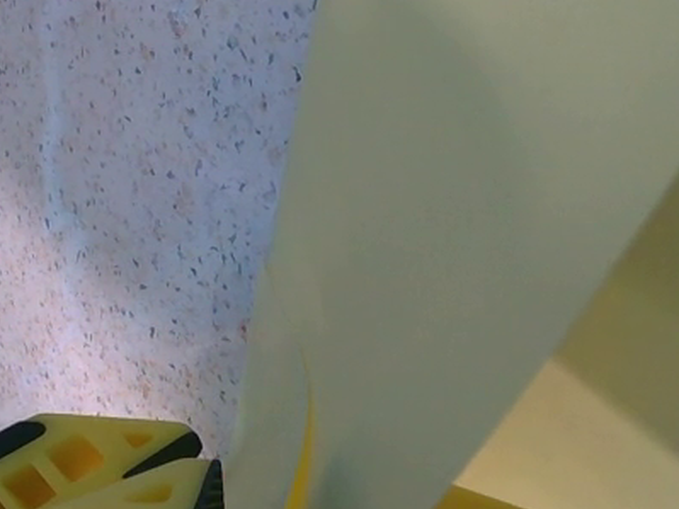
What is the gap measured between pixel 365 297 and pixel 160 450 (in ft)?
0.203

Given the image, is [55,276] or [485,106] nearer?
[485,106]

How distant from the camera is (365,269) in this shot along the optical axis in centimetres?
13.5

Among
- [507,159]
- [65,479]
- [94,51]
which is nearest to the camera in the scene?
[507,159]

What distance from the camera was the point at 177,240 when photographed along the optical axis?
181 mm

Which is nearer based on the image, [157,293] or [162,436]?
[162,436]

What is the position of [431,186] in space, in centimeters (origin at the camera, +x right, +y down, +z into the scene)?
(1.6, -1.2, 12.0)

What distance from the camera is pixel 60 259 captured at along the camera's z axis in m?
0.240

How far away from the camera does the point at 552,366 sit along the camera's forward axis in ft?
0.371

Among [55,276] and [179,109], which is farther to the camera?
[55,276]

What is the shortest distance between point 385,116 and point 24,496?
0.366 ft

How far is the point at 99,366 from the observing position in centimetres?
23.6

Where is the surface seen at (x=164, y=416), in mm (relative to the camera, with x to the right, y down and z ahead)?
(-56, 52, 209)

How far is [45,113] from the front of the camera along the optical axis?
0.728 feet

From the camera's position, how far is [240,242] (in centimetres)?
16.2

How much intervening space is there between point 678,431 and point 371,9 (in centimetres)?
8.3

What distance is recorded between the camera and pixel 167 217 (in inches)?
7.15

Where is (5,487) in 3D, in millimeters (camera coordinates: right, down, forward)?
(-72, 50, 137)

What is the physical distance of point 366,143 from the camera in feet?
0.418

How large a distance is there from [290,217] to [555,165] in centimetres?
6.1

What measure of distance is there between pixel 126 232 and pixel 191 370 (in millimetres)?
47

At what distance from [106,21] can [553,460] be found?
0.158 m

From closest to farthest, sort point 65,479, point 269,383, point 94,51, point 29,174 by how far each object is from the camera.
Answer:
1. point 65,479
2. point 269,383
3. point 94,51
4. point 29,174
